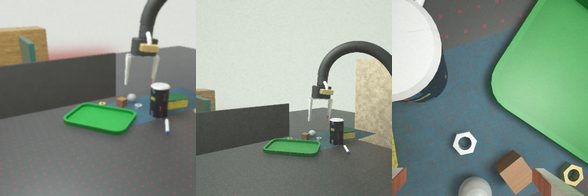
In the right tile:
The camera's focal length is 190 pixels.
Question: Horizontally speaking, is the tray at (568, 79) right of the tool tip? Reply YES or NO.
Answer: YES.

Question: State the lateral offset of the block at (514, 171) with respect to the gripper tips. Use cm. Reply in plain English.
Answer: Compared with the fingertips, the block at (514, 171) sits off to the side by 5.1 cm right.

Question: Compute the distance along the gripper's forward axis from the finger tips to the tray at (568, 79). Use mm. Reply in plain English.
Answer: The remaining forward travel before the fingers are even with the tray at (568, 79) is 106 mm.

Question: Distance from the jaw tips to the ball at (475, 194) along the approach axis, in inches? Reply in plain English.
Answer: The approach-axis offset between the TCP and the ball at (475, 194) is 2.4 in.

